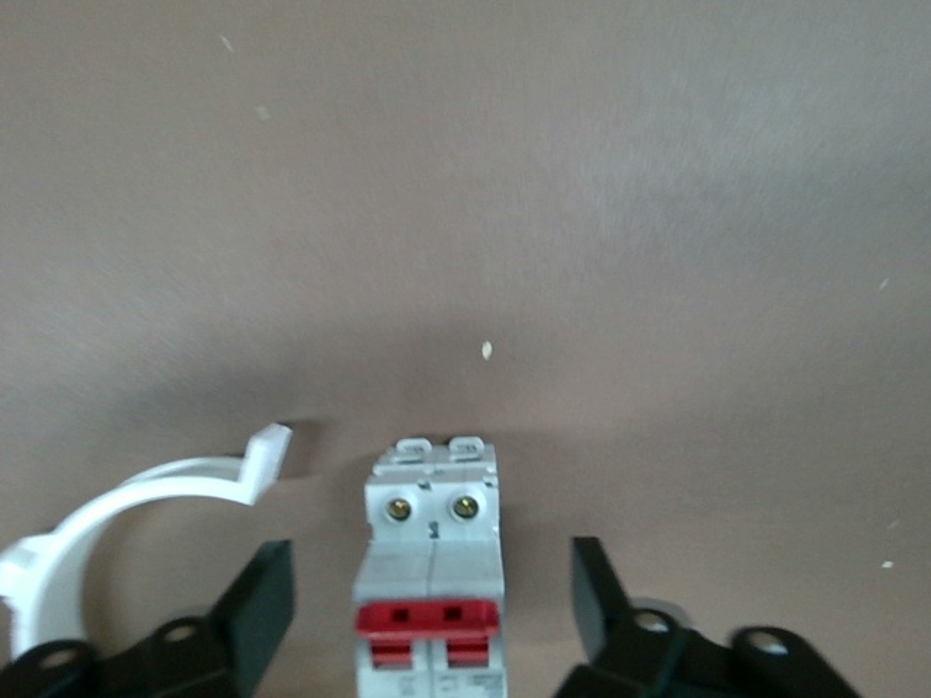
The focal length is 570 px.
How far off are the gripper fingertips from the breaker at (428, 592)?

I'd put it at 0.028 m.

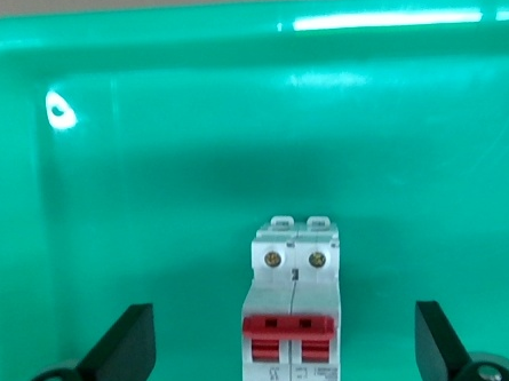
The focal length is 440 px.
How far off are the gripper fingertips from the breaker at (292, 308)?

I'd put it at 0.003 m.

